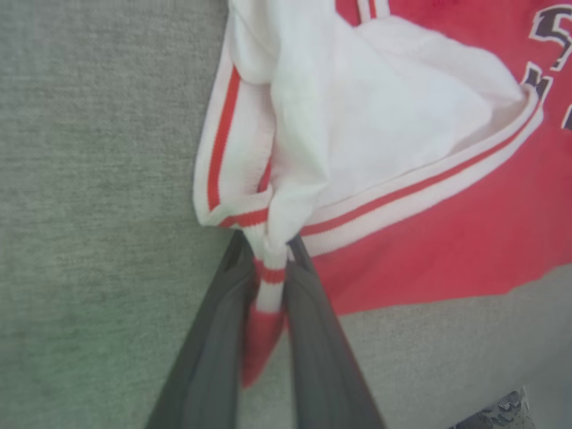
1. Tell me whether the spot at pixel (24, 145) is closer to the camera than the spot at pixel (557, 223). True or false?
True.
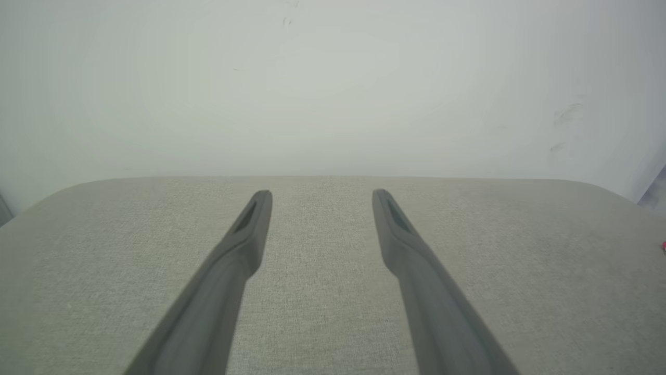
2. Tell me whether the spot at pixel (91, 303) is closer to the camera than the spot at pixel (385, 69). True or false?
True.
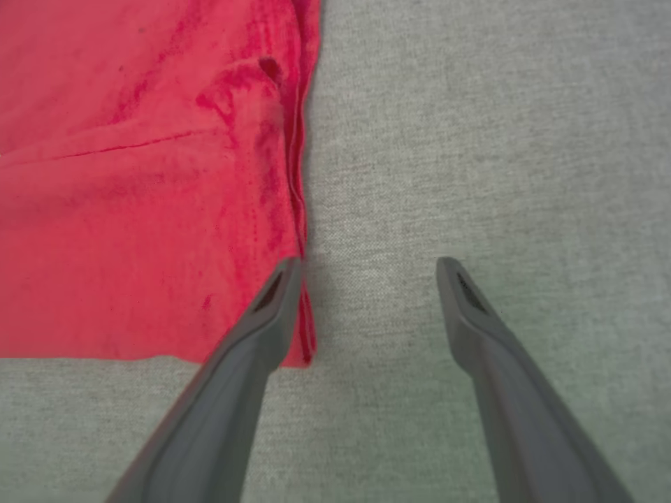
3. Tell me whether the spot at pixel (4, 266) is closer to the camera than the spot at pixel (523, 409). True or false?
False.
